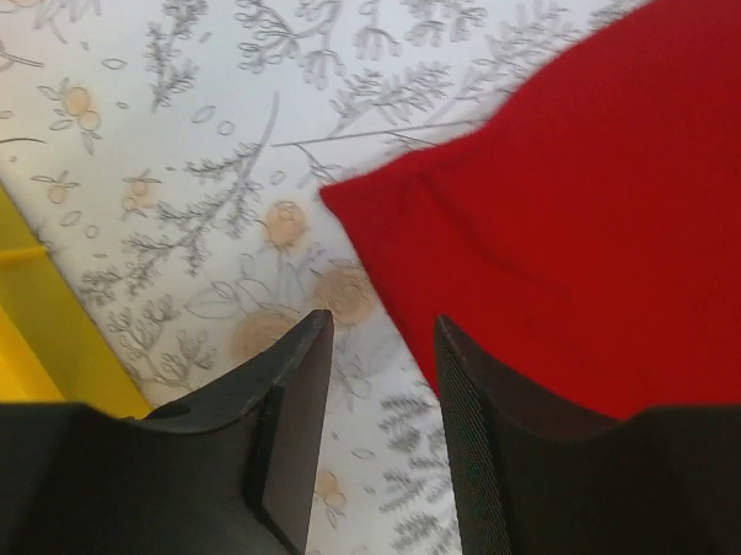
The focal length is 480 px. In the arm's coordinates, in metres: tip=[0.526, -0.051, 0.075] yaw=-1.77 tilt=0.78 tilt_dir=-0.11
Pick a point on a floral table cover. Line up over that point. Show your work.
Floral table cover: pixel (184, 103)
Going straight down, the gripper lands at: (392, 293)
Gap right in the picture ≈ -0.089 m
Gap up in the picture ≈ 0.080 m
Picture right, in the arm's axes = (cos(yaw), sin(yaw)) = (cos(-1.77), sin(-1.77)) = (-0.198, -0.980)
Picture up, in the arm's axes = (-sin(yaw), cos(yaw)) = (0.980, -0.198)
Move = gap right · picture right + gap up · picture up = -0.089 · (-0.198, -0.980) + 0.080 · (0.980, -0.198) = (0.096, 0.071) m
Target = tip + move = (0.526, -0.051) + (0.096, 0.071) = (0.622, 0.020) m
Length of the move = √(0.096² + 0.071²) = 0.119 m
Lined up before the move (within 0.02 m)? 0.119 ≥ 0.02, so no
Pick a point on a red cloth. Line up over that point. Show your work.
Red cloth: pixel (599, 235)
Going straight down, the gripper lands at: (392, 293)
Gap right in the picture ≈ 0.083 m
Gap up in the picture ≈ 0.026 m
Picture right, in the arm's axes = (cos(yaw), sin(yaw)) = (cos(-1.77), sin(-1.77)) = (-0.198, -0.980)
Picture up, in the arm's axes = (-sin(yaw), cos(yaw)) = (0.980, -0.198)
Move = gap right · picture right + gap up · picture up = 0.083 · (-0.198, -0.980) + 0.026 · (0.980, -0.198) = (0.009, -0.086) m
Target = tip + move = (0.526, -0.051) + (0.009, -0.086) = (0.535, -0.137) m
Length of the move = √(0.009² + (-0.086)²) = 0.086 m
Lined up before the move (within 0.02 m)? 0.086 ≥ 0.02, so no
